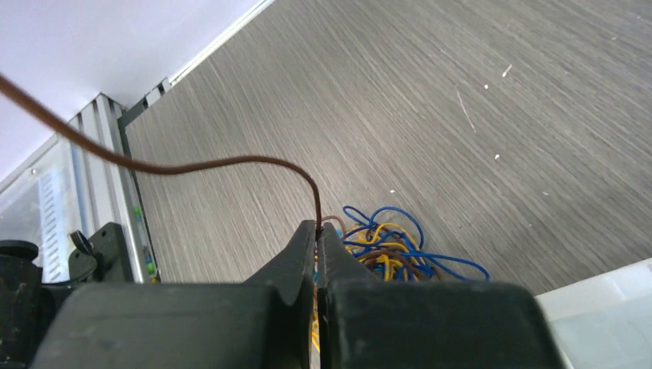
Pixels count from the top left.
Looking through the camera, the spot at (517, 108) is about 22.6 cm away.
Relative to the camera, the spot at (288, 28) sits at a depth of 34.5 cm.
In this photo, of the spot at (540, 238) and the spot at (170, 15), the more distant one is the spot at (170, 15).
